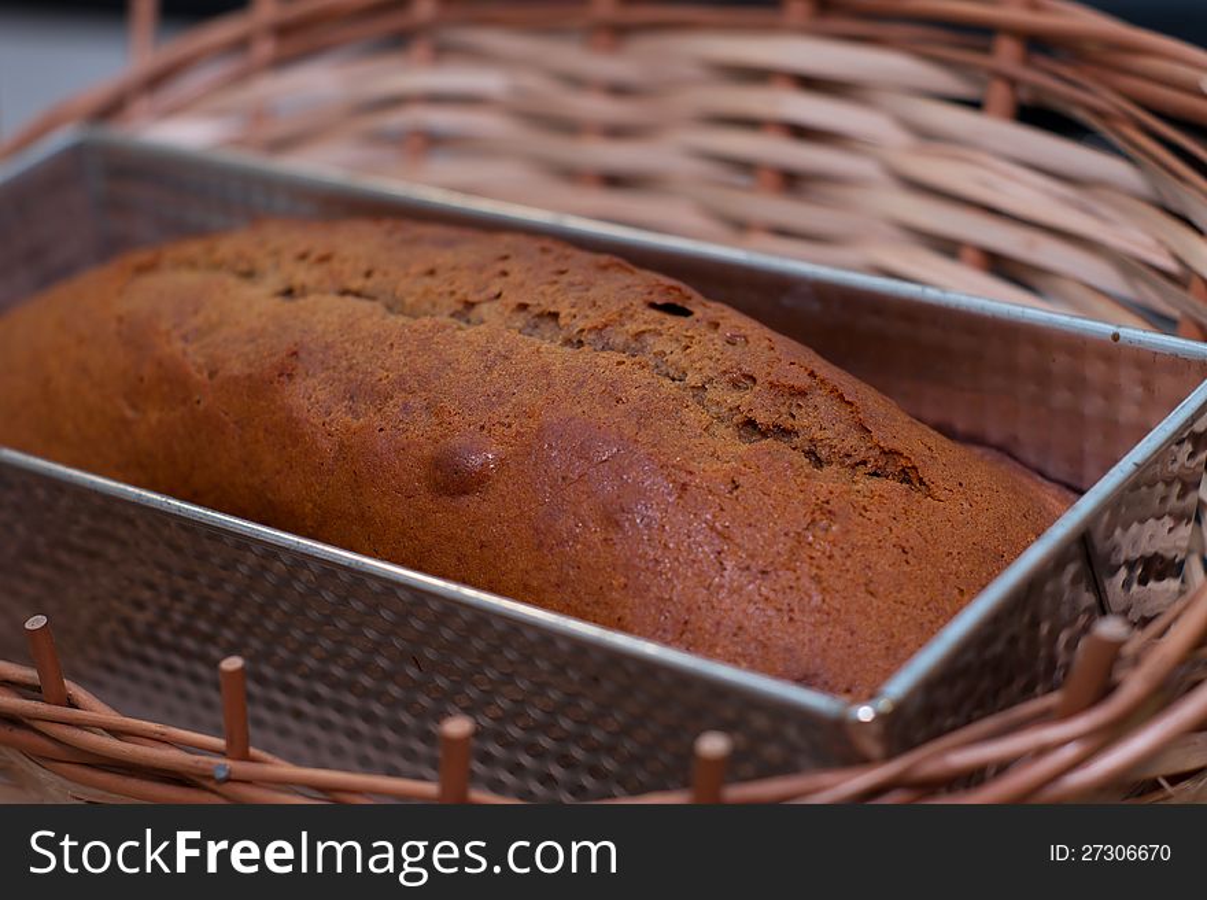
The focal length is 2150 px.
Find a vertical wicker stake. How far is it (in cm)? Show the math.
Position in the image: (235, 707)
Edges: (231, 656), (239, 758)
Apparent size = sqrt((239 - 231)**2 + (758 - 656)**2) = 102 px
True size ~ 2.0 cm
Distance = focal length * true size / apparent size = 2150 * 2.0 / 102 = 42.2 cm
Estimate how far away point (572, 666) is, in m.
0.424
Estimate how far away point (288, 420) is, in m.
0.513
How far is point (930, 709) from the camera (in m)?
0.405
